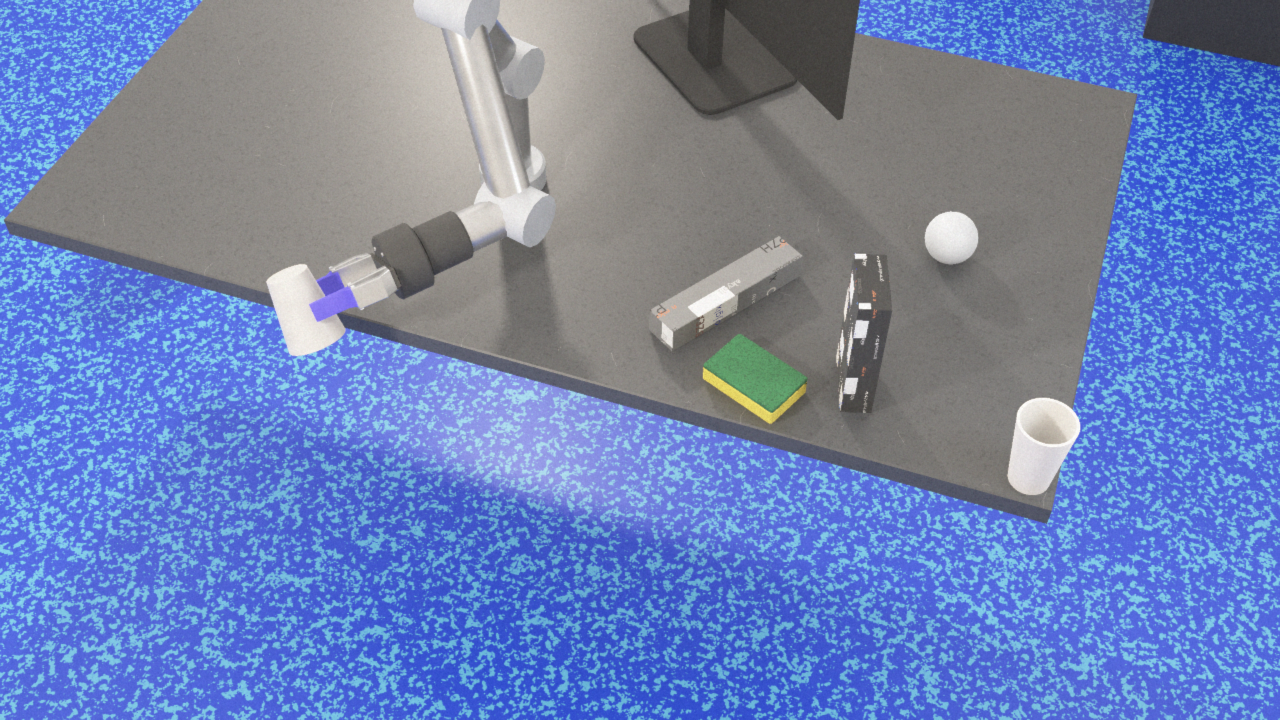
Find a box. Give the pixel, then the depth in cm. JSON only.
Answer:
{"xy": [863, 332], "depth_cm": 165.3}

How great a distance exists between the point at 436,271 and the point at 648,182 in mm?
388

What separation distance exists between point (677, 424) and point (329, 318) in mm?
1092

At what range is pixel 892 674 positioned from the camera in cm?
238.0

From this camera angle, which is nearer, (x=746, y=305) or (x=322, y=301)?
(x=322, y=301)

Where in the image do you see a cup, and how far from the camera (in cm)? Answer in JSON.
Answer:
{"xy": [1035, 456], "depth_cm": 162.4}

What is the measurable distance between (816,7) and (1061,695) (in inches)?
46.09

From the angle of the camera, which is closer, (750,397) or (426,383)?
(750,397)

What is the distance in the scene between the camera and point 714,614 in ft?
8.030

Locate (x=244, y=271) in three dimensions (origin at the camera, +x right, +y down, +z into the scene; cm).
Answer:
(-50.3, -11.2, 190.0)

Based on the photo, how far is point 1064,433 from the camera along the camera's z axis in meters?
1.653

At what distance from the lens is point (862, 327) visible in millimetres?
1647

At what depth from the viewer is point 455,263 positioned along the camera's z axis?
1763 mm

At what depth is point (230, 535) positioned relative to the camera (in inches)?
99.92

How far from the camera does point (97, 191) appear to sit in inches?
78.48

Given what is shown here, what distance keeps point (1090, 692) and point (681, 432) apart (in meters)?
0.819

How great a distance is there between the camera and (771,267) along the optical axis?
6.115 feet

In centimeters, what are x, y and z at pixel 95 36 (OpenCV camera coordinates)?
(-124.8, -74.1, 342.5)
